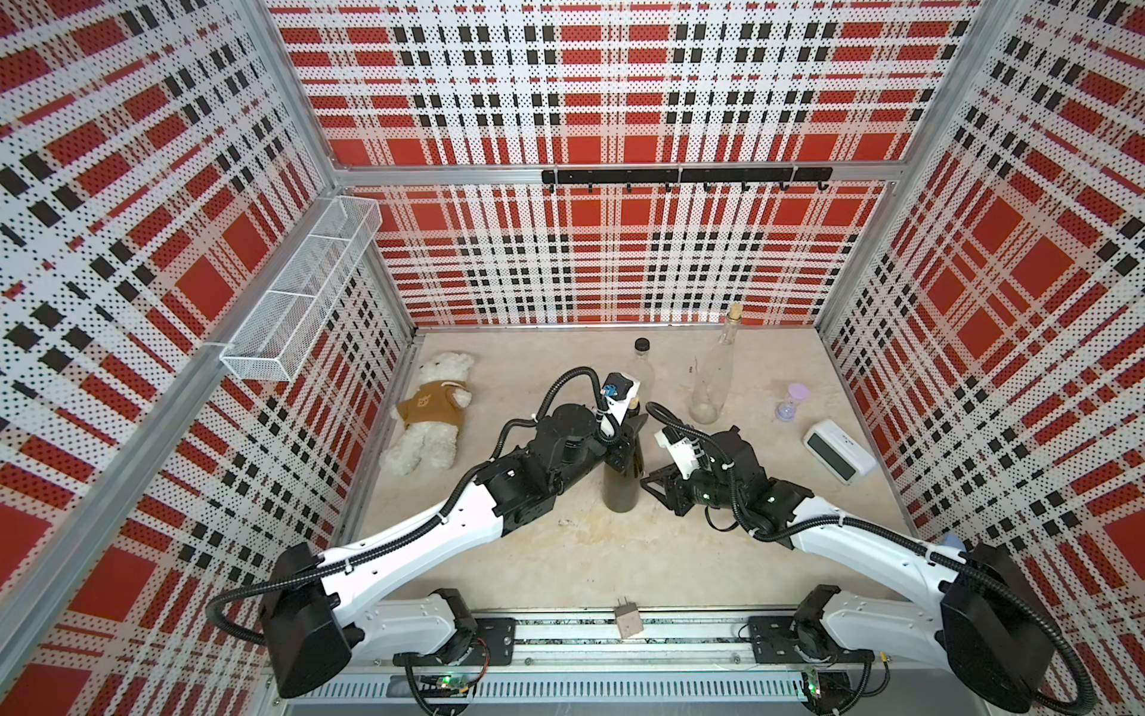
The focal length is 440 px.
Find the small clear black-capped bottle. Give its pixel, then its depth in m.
(641, 345), 0.843 m
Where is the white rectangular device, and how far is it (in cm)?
(824, 440), 93.1 cm
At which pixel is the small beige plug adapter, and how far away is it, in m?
(629, 621), 0.750 m
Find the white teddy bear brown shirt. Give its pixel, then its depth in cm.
(430, 416), 98.1 cm
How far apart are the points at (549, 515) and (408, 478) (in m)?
0.32
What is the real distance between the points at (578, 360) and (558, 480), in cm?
62.4
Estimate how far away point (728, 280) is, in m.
1.18
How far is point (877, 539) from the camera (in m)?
0.50
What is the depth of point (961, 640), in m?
0.42
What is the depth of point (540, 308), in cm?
125.6
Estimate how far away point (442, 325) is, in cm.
128.8
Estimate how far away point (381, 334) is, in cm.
115.2
